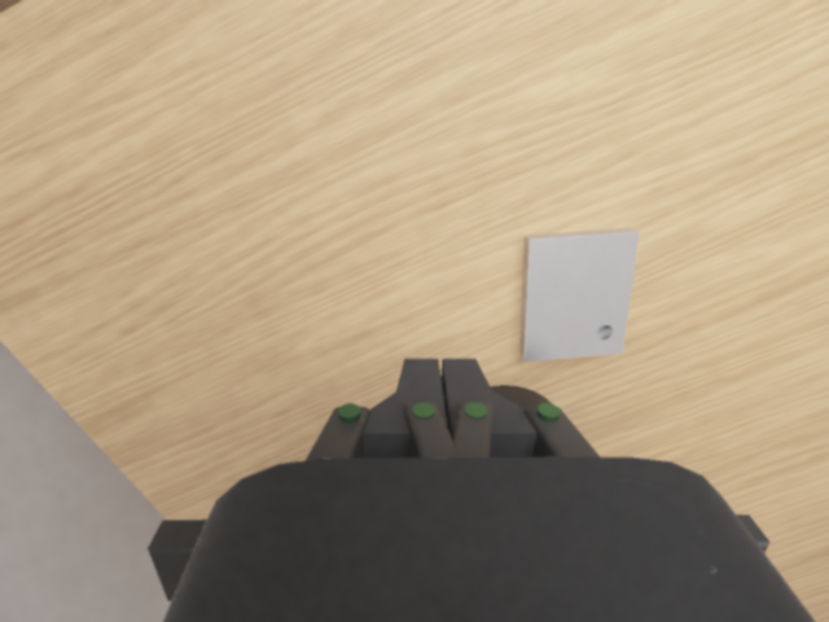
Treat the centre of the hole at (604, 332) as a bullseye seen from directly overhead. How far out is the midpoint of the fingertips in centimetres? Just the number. 10
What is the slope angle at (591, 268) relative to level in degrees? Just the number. 0
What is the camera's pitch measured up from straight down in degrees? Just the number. 24
